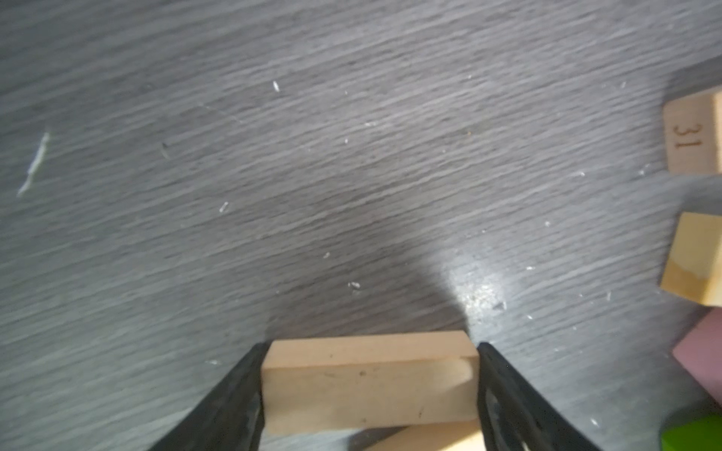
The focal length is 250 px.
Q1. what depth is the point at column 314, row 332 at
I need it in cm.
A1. 9.6

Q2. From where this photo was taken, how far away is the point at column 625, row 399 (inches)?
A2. 4.3

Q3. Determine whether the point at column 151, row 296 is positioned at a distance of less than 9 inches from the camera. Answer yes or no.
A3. yes

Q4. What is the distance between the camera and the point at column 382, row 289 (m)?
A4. 0.096

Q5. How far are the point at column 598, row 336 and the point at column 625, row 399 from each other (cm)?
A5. 3.2

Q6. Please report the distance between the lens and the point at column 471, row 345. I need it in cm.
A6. 9.1

